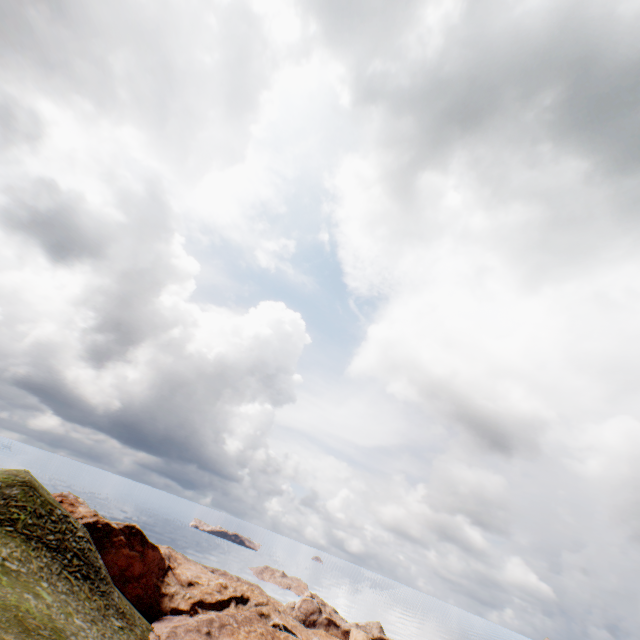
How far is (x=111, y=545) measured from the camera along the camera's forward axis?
4569 cm

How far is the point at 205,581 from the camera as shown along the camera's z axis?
6569 cm

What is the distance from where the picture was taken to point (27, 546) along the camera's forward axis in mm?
29734

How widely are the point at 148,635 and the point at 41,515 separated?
18.1 meters

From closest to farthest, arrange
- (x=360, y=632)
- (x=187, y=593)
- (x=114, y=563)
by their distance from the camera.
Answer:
(x=114, y=563), (x=187, y=593), (x=360, y=632)

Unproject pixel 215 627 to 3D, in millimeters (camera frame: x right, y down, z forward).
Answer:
(-14205, 41801, 43500)

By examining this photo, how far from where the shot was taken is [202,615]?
5425 cm

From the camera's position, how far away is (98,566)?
35938mm

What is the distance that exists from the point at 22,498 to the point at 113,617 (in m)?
15.3

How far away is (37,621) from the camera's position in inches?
843

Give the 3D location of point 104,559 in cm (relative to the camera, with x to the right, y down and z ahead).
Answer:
(-2972, 3302, 4412)

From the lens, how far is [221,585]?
6475 cm

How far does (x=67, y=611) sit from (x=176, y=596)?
36.1m

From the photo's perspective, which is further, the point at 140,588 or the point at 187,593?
the point at 187,593

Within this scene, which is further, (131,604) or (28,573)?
(131,604)

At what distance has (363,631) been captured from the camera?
76.2 meters

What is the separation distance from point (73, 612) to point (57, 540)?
8.99m

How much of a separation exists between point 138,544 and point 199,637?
1755 centimetres

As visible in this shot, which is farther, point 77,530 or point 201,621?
point 201,621

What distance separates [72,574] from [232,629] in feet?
85.0

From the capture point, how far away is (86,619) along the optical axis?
91.4 feet

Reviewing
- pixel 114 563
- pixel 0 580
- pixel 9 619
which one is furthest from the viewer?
pixel 114 563

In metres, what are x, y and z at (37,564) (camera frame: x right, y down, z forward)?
(-25.70, 22.24, 29.11)
